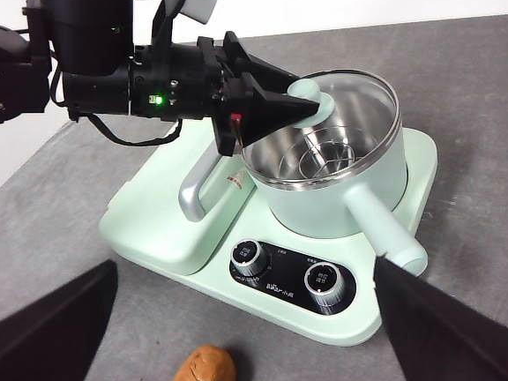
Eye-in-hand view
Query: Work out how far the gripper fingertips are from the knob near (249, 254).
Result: The straight-line distance between the gripper tips and the knob near (249, 254) is 282 mm.
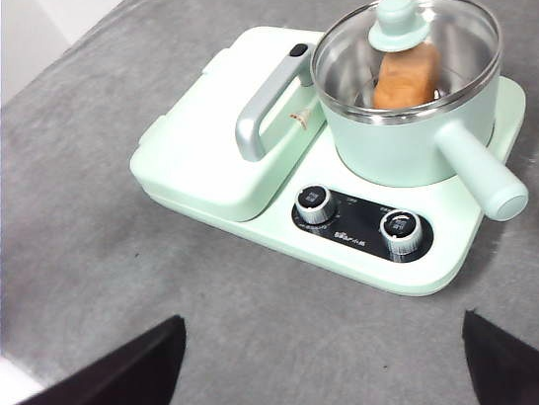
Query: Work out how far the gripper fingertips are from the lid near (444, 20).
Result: The straight-line distance between the gripper tips and the lid near (444, 20) is 357 mm.
